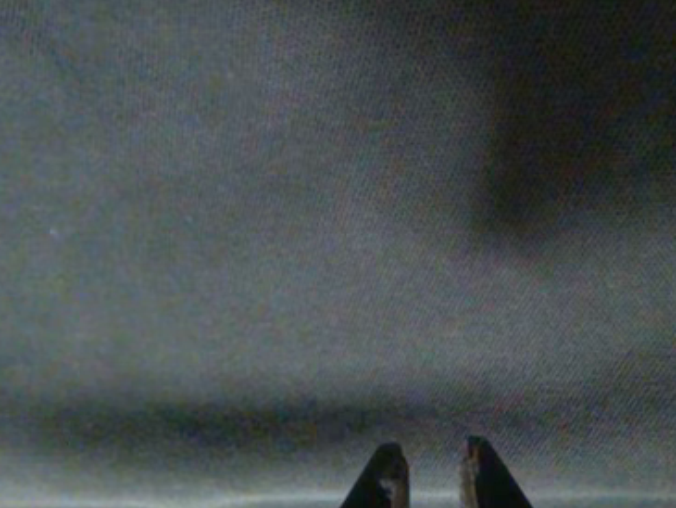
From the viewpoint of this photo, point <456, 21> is nine centimetres away.
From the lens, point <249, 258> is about thirteen centimetres away.
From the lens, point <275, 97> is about eleven centimetres away.
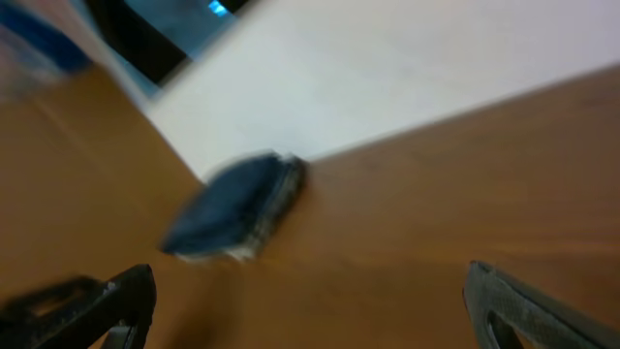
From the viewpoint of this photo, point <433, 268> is thirty-three centimetres away.
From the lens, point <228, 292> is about fifty-one centimetres away.
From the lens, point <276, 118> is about seventy-nine centimetres away.
